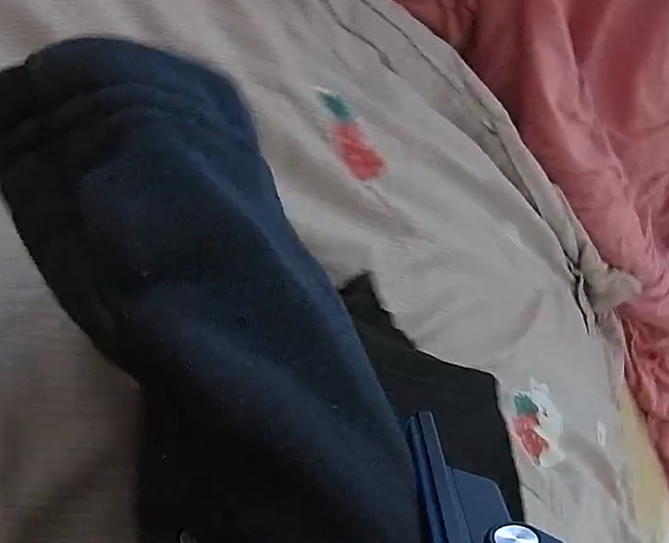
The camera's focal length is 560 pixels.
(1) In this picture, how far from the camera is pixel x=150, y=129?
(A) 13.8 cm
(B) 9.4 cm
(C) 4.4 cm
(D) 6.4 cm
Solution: B
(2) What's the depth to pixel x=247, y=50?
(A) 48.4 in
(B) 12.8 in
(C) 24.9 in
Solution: B
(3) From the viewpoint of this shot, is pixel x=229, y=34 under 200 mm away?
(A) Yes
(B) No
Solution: B
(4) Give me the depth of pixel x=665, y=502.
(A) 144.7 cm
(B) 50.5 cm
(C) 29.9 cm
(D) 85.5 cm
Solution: D
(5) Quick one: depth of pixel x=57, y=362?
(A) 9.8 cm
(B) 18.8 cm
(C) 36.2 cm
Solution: B
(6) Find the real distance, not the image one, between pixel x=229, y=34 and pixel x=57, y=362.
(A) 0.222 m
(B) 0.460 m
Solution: A
